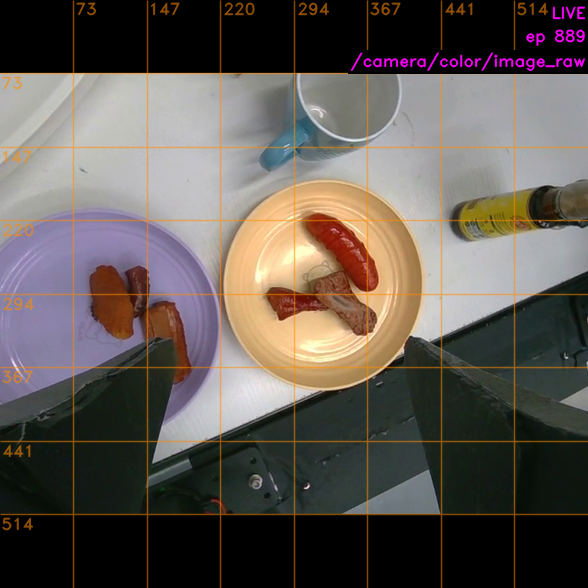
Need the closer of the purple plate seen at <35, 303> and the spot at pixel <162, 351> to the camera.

The spot at pixel <162, 351>

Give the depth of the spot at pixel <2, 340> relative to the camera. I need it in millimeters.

~325 mm

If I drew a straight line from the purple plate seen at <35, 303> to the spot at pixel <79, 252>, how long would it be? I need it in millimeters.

~56 mm

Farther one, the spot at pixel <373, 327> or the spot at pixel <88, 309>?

The spot at pixel <373, 327>

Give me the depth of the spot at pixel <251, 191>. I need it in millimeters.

~382 mm

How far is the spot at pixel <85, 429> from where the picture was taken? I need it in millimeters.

~87 mm

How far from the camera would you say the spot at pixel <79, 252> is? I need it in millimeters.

~341 mm

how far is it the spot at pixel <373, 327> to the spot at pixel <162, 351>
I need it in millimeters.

~295 mm

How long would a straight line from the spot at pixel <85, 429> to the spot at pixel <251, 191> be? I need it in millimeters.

~321 mm

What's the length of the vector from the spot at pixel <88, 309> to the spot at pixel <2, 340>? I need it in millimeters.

~70 mm

